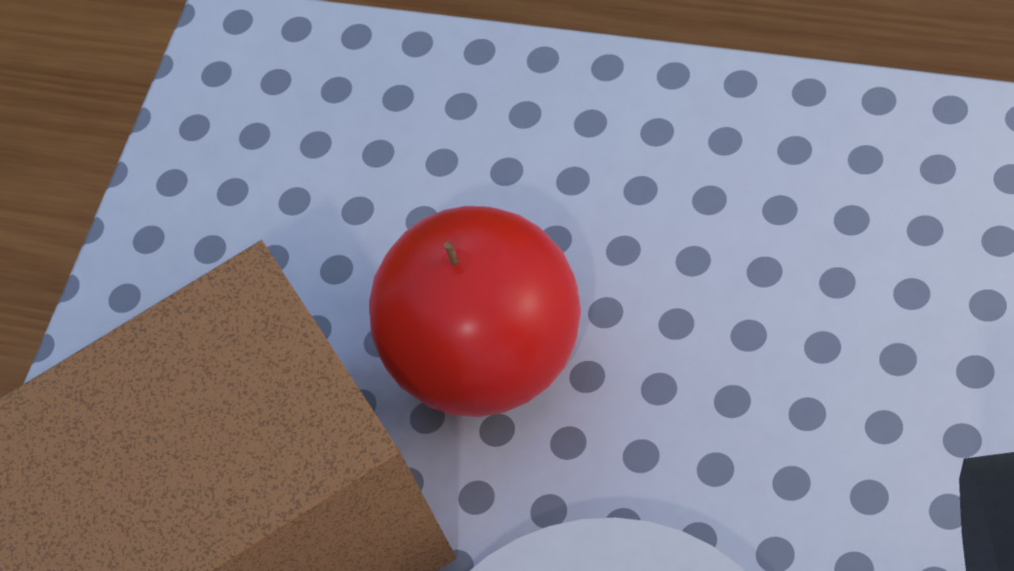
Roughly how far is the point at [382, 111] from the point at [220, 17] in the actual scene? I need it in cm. 8.1
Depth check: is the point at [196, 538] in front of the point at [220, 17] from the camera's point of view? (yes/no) Yes
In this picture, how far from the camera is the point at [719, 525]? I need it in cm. 60.9
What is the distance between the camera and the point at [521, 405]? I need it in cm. 64.2
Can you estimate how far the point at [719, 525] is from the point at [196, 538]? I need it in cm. 16.2
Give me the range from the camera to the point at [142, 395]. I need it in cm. 57.6
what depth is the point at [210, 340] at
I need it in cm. 58.1
